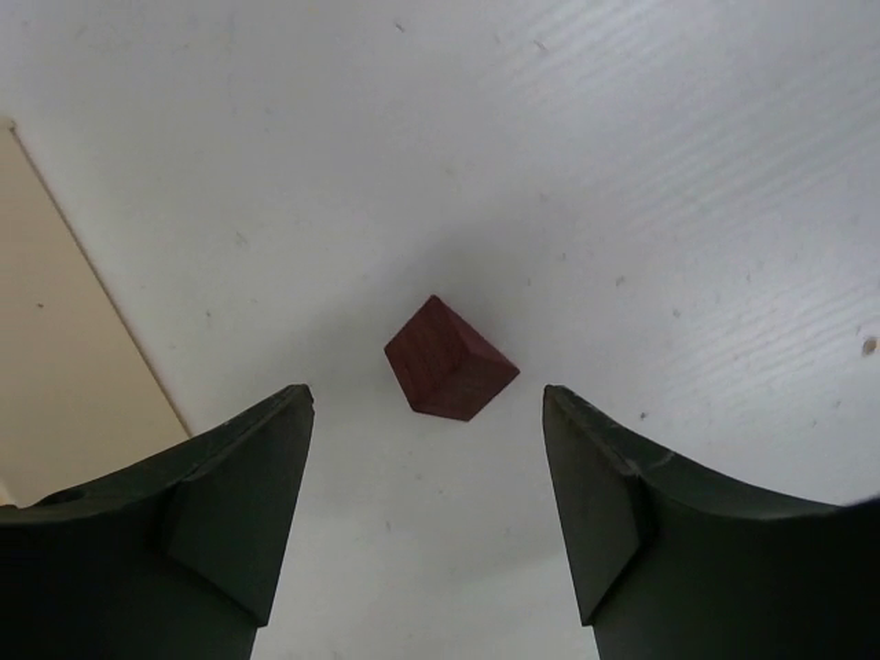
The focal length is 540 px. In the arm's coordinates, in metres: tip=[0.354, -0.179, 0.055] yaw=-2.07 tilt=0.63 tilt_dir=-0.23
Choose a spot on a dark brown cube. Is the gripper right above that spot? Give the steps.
Dark brown cube: at (450, 371)
Spot straight below the gripper: (440, 365)
Error right in the image ~ 0.002 m
Error up in the image ~ -0.002 m
Image right, in the arm's axes = (cos(yaw), sin(yaw)) = (cos(-2.07), sin(-2.07)) = (-0.479, -0.878)
Image up, in the arm's axes = (-sin(yaw), cos(yaw)) = (0.878, -0.479)
Move = error right * image right + error up * image up = 0.002 * (-0.479, -0.878) + (-0.002) * (0.878, -0.479) = (-0.003, -0.001) m
Target = tip + move = (0.354, -0.179) + (-0.003, -0.001) = (0.351, -0.180) m
Length of the move = sqrt((-0.003)**2 + (-0.001)**2) = 0.003 m
Lined up (within 0.02 m)? 0.003 < 0.02, so yes
